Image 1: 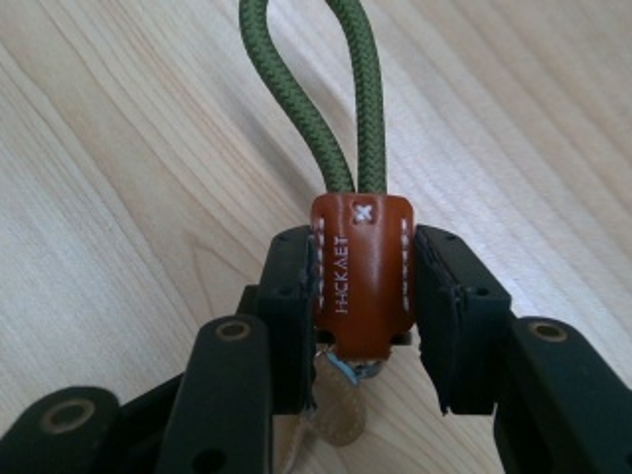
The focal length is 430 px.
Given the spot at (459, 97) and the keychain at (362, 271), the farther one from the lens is the spot at (459, 97).
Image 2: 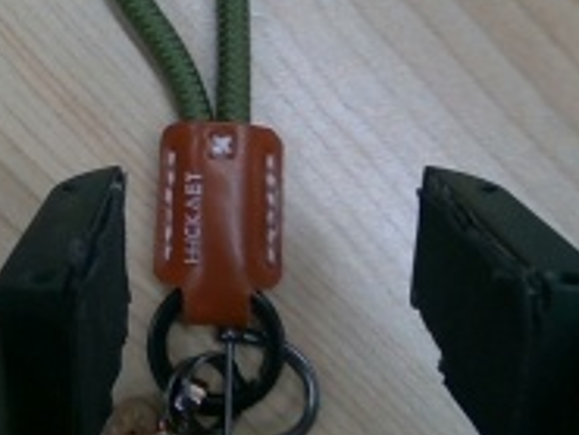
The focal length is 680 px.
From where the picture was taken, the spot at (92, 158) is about 142 millimeters away.
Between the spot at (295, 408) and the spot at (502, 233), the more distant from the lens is the spot at (295, 408).
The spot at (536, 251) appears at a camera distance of 81 millimeters.
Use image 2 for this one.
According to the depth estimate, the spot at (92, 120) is 142 millimeters from the camera.
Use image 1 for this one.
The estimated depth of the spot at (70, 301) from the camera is 146 millimeters.
